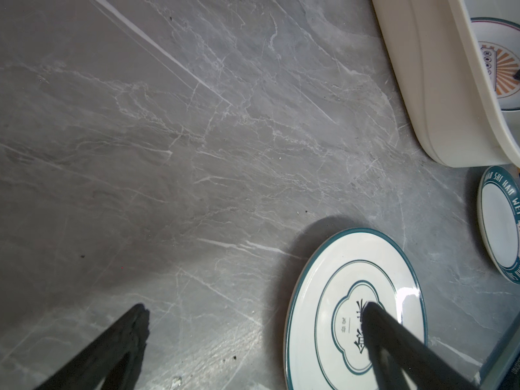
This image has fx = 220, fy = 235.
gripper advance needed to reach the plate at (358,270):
108 millimeters
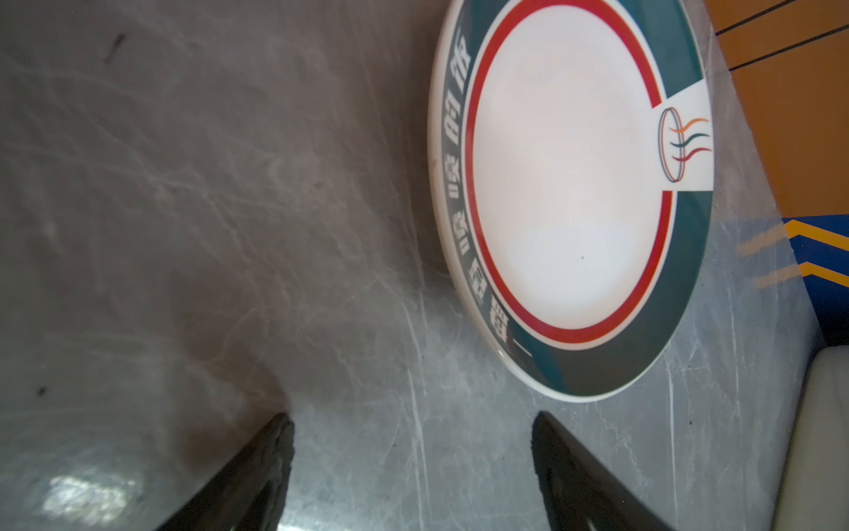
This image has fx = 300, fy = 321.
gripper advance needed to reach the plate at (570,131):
99 millimeters
